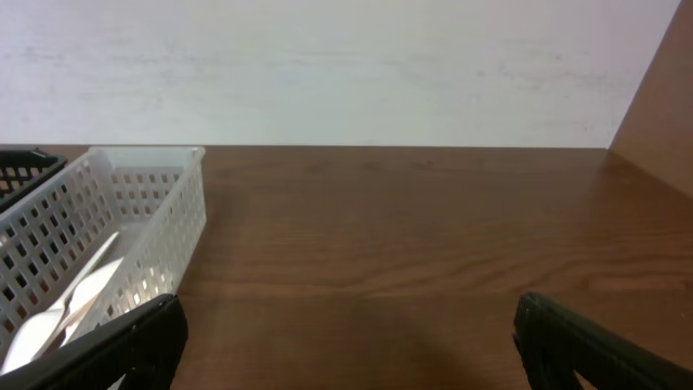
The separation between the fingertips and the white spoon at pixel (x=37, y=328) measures 300mm.
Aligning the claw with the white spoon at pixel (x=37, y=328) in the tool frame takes 236mm left and 135mm down.
